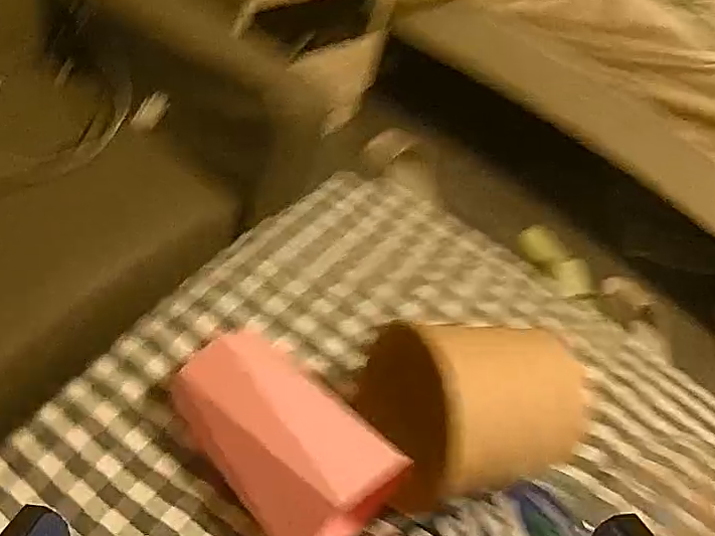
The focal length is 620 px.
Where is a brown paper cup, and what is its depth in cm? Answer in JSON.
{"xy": [482, 405], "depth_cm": 23.9}
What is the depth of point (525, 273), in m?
0.419
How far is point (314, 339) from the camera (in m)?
0.339
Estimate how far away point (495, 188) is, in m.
1.404
